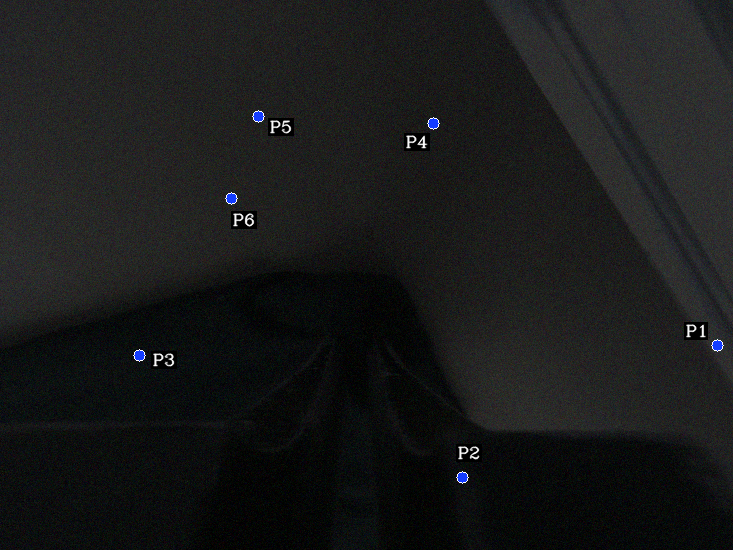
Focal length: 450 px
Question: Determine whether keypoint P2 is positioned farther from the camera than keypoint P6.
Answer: No

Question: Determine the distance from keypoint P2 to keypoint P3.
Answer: Close to 17.2 cm.

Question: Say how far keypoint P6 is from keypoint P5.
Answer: I'd say 2.8 cm.

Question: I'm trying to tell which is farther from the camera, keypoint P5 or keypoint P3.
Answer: Keypoint P3 lies farther out.

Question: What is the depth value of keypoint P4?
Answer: It's roughly 12.0 cm from the lens.

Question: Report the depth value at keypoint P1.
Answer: About 13.1 cm.

